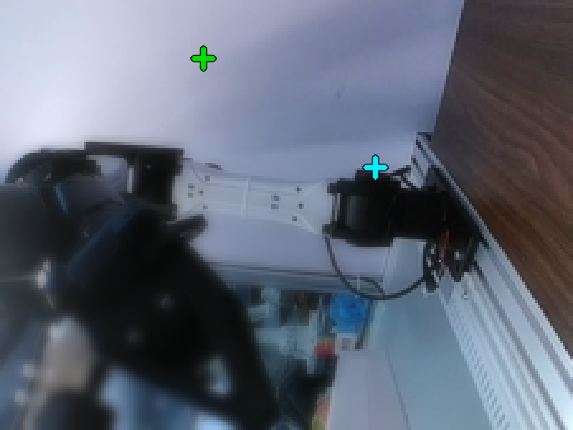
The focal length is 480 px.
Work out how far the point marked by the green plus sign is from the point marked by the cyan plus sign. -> My estimate is 12.6 inches.
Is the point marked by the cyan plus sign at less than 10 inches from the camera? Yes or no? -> no
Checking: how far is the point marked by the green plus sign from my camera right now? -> Maybe 27.4 inches.
